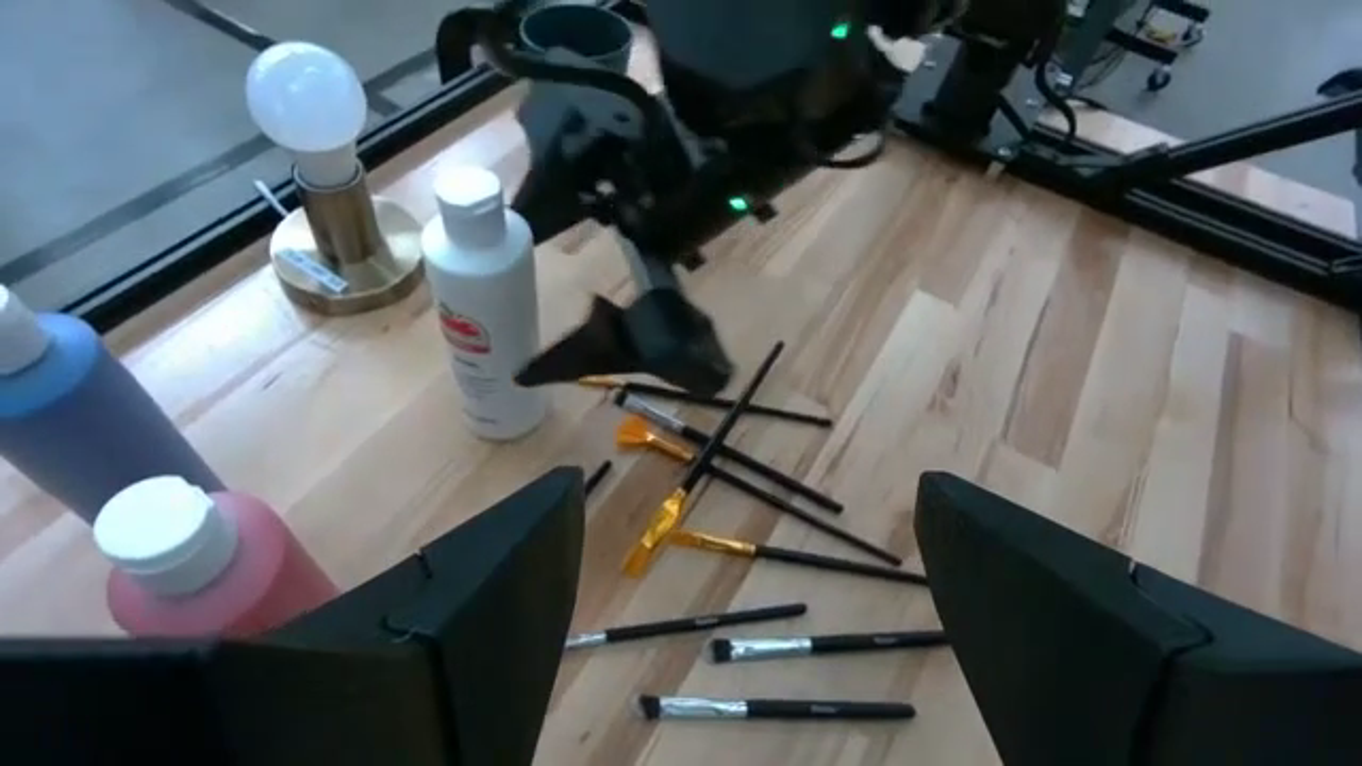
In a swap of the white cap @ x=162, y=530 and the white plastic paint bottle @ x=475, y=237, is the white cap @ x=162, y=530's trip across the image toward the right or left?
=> right
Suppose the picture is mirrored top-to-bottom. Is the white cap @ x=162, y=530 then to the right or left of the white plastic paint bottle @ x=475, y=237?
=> left
